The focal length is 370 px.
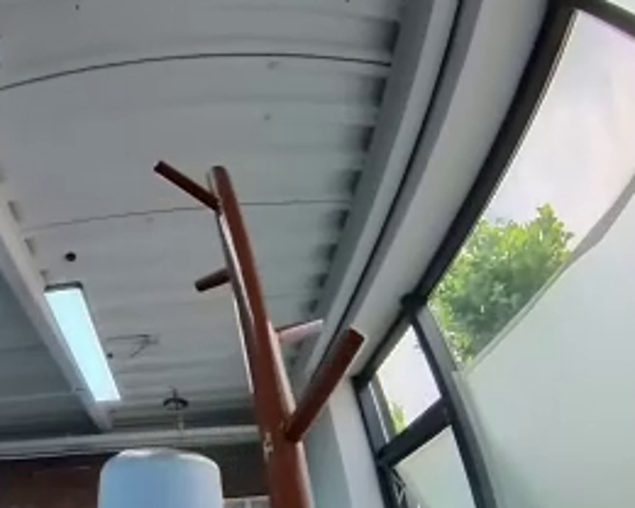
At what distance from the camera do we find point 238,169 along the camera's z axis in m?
1.895

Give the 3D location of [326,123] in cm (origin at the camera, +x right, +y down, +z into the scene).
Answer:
(5.8, -61.1, 189.8)

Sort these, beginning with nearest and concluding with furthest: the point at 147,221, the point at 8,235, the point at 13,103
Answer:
the point at 13,103 < the point at 8,235 < the point at 147,221

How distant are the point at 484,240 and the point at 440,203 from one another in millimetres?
271

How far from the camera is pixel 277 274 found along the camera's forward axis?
2.452 meters

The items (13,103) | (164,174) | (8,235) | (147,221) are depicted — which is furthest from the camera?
(147,221)

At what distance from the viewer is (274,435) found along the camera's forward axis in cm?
27.0

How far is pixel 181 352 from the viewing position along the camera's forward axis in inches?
107.09

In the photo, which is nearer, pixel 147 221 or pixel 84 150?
pixel 84 150

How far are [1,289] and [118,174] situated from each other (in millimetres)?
1106

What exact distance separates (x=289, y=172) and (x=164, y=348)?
159.4cm

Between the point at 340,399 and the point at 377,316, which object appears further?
the point at 340,399

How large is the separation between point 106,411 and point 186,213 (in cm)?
230.5

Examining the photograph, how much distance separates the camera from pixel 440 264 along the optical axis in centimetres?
221.5

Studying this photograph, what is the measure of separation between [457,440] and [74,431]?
3514mm

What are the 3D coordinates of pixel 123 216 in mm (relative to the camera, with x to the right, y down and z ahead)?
(-959, -250, 1803)

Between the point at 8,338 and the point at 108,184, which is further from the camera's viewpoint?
the point at 8,338

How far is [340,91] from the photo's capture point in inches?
71.42

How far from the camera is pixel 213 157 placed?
180.5 centimetres

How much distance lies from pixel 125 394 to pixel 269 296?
1698mm

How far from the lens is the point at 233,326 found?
2.680 metres

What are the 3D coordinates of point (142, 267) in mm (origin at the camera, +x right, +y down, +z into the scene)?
(-995, 32, 2056)

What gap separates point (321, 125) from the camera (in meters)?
1.895
